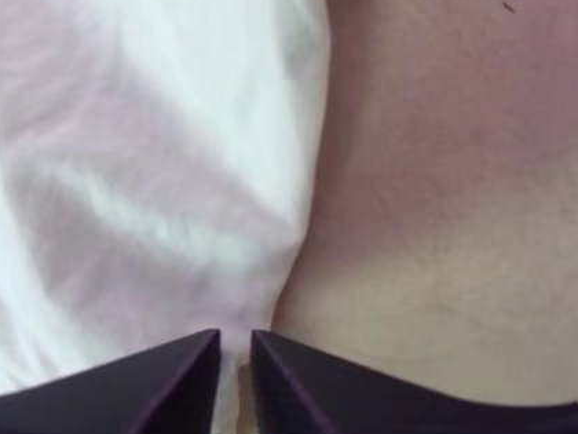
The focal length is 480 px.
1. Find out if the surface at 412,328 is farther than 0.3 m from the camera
No
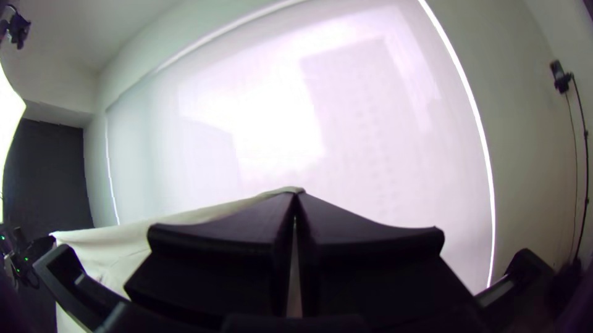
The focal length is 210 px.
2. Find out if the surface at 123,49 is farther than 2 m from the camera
No
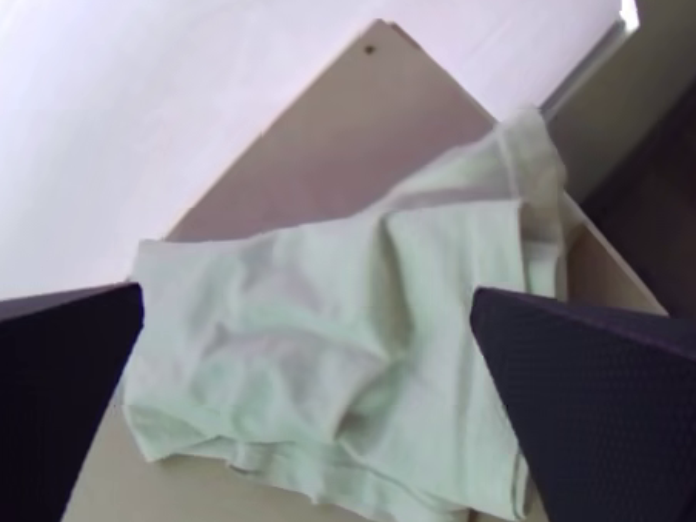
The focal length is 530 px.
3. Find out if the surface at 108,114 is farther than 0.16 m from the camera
Yes
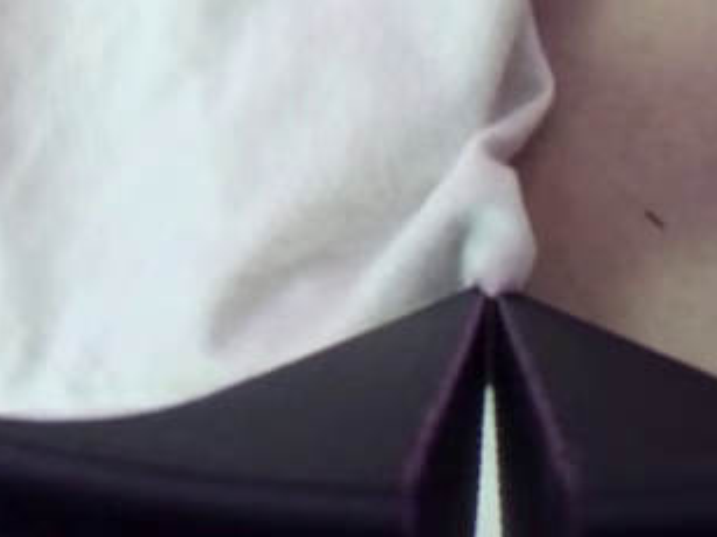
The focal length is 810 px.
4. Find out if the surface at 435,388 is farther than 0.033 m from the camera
Yes
